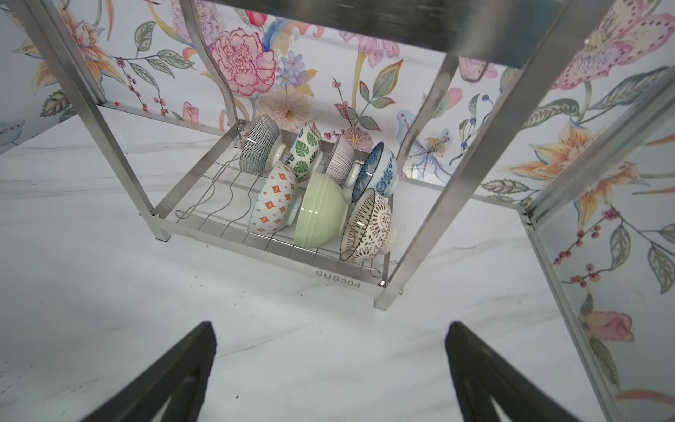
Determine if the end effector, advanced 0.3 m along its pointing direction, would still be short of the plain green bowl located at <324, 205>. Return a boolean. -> false
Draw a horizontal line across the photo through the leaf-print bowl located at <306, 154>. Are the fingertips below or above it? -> below
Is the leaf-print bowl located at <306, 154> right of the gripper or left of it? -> left
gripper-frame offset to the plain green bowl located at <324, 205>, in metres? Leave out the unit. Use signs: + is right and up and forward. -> (-0.002, -0.063, 0.221)
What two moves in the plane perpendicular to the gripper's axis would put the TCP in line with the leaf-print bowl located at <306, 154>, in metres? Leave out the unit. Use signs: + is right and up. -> (-0.035, -0.032)
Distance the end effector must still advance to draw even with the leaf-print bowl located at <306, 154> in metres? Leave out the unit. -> 0.344
